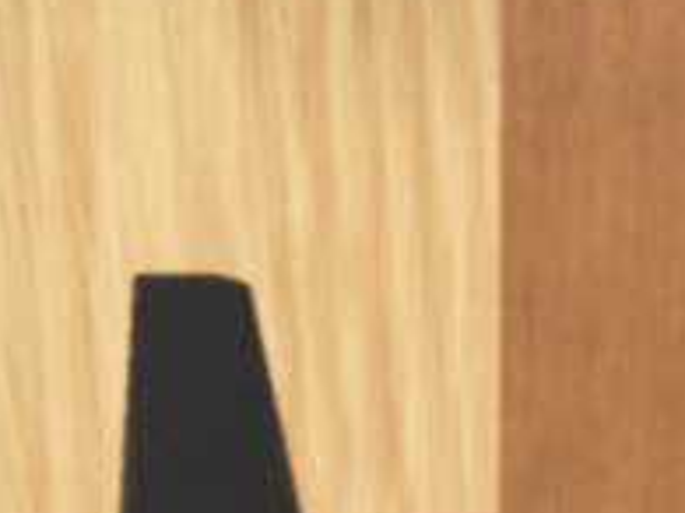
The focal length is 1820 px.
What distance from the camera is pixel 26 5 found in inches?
12.86

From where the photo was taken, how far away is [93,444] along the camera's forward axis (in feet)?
1.24

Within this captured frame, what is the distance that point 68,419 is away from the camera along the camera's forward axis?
37.5cm

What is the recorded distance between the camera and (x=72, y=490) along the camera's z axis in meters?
0.39

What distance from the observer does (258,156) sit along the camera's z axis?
1.134ft

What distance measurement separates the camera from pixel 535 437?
4.747ft

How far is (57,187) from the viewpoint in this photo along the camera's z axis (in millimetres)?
347

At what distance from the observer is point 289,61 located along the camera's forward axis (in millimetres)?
336
